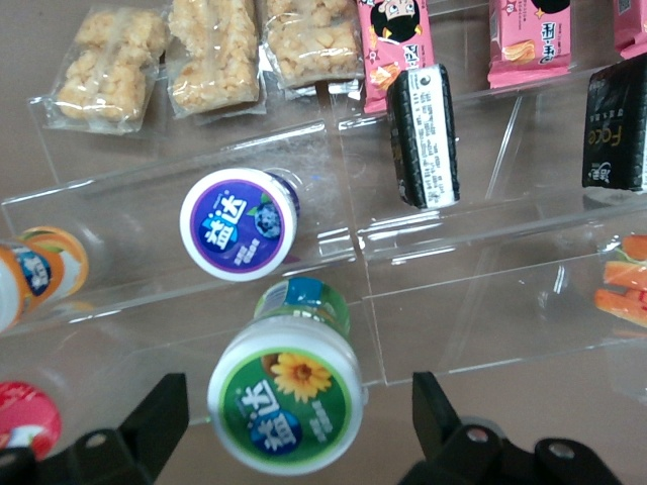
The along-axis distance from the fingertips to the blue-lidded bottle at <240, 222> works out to 37 mm.
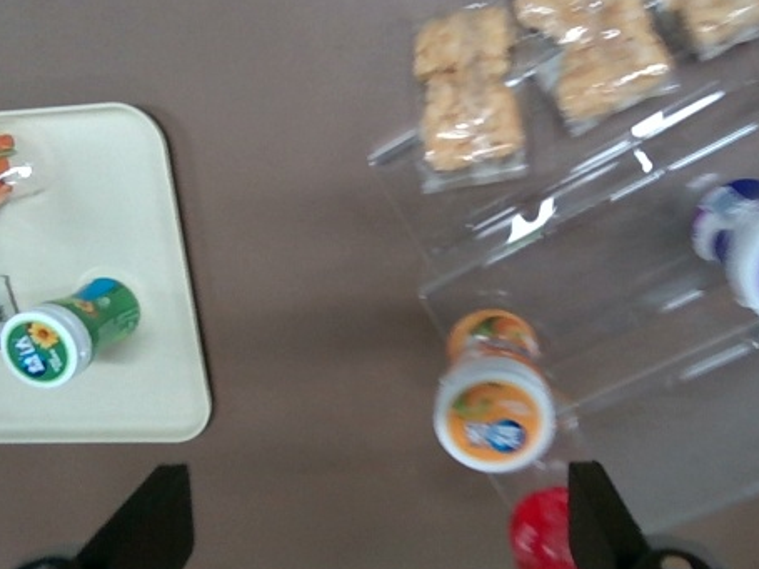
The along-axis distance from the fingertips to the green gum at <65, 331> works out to 252 mm.
